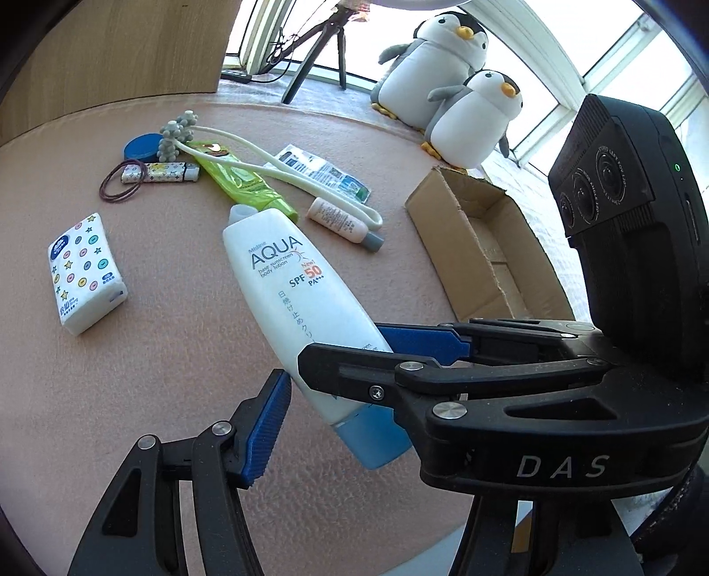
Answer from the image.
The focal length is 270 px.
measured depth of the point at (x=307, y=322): 117 mm
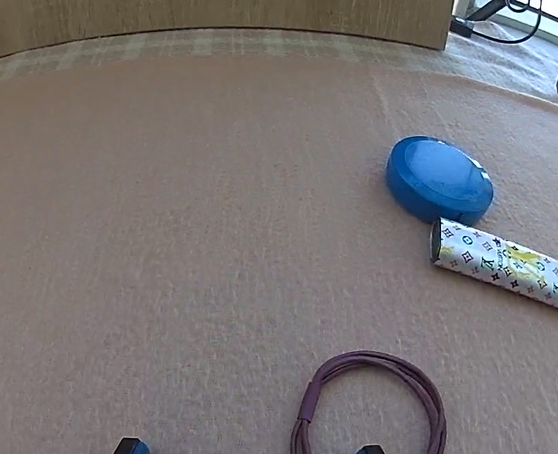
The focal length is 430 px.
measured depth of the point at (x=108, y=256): 157 mm
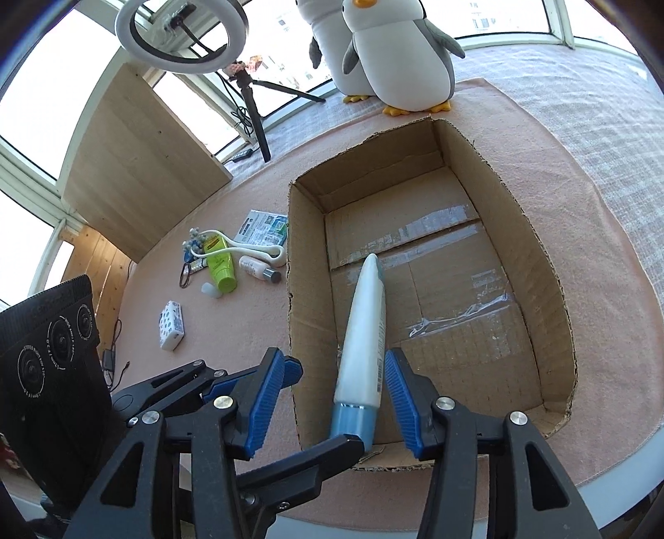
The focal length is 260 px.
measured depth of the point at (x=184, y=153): 434 mm
